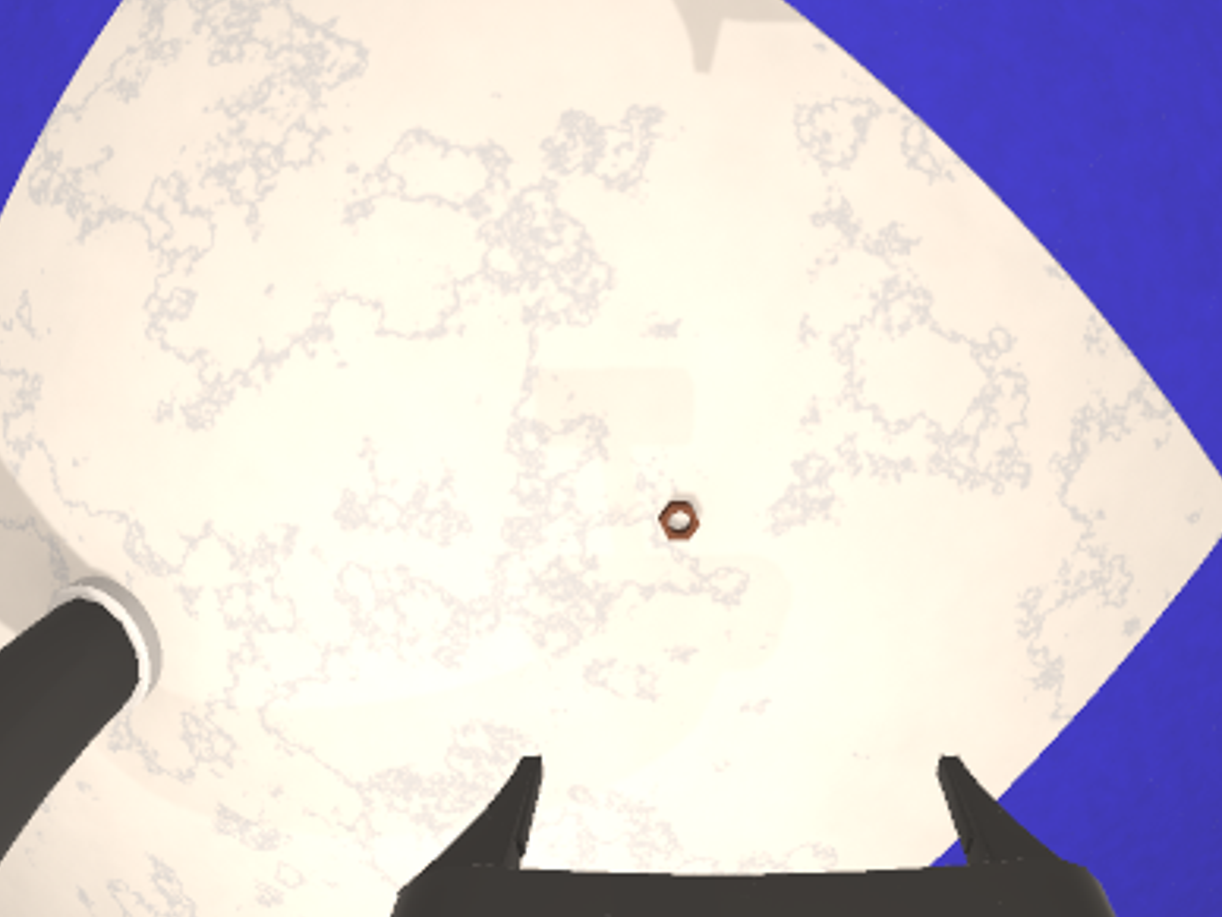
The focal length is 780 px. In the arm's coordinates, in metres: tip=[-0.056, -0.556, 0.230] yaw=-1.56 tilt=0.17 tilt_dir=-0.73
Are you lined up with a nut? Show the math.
Nut: at (678, 508)
Where the gripper would land: (660, 486)
Offset right in the picture ≈ 0.009 m
Offset up in the picture ≈ -0.010 m
Picture right, in the arm's axes = (cos(yaw), sin(yaw)) = (cos(-1.56), sin(-1.56)) = (0.011, -1.000)
Picture up, in the arm's axes = (-sin(yaw), cos(yaw)) = (1.000, 0.011)
Move = offset right × picture right + offset up × picture up = 0.009 × (0.011, -1.000) + (-0.010) × (1.000, 0.011) = (-0.010, -0.009) m
New position = tip + move = (-0.056, -0.556) + (-0.010, -0.009) = (-0.066, -0.565) m
Length of the move = √((-0.010)² + (-0.009)²) = 0.013 m
Lined up (within 0.02 m)? 0.013 < 0.02, so yes
